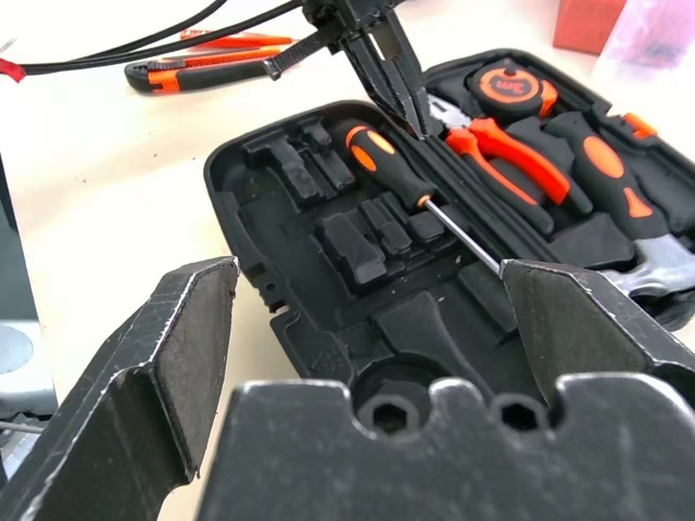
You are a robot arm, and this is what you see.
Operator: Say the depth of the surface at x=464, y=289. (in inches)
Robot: 9.5in.
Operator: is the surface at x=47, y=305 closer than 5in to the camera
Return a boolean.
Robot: False
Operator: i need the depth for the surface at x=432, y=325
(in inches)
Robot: 8.7in.
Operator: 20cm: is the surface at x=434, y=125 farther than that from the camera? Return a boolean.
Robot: True
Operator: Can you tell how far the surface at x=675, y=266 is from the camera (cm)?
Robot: 24.4cm.
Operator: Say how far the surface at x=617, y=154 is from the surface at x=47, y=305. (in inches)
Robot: 14.9in.
